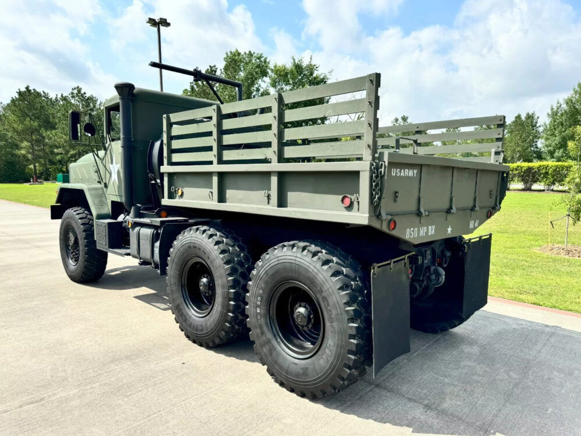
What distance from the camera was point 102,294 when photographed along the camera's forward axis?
599 centimetres

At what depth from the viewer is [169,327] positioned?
15.5 feet

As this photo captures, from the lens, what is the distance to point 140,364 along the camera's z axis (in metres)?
3.76

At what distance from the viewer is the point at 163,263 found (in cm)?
475

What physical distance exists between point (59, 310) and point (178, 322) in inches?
75.3

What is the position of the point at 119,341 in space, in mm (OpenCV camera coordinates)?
(-1828, 1320, 4275)

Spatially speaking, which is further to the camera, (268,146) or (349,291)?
(268,146)

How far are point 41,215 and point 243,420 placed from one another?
17426 millimetres

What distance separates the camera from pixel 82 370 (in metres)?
3.63

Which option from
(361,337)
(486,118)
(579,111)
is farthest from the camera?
(579,111)

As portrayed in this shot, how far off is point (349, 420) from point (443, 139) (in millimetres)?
3377

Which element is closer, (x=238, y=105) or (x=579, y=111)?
(x=238, y=105)

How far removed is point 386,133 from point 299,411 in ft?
13.2

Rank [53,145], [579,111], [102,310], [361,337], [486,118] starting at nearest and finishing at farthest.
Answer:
[361,337], [486,118], [102,310], [579,111], [53,145]

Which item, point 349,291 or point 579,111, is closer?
point 349,291

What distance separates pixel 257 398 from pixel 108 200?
420cm

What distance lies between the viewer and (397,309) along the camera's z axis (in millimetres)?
3154

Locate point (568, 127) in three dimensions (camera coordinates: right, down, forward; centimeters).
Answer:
(2506, -817, 3568)

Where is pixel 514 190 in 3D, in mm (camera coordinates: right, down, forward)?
(20054, -2431, 35497)

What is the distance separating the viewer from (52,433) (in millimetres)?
2742

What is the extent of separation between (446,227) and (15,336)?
467 centimetres

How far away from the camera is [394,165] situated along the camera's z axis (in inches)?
111

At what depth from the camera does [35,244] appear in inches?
400
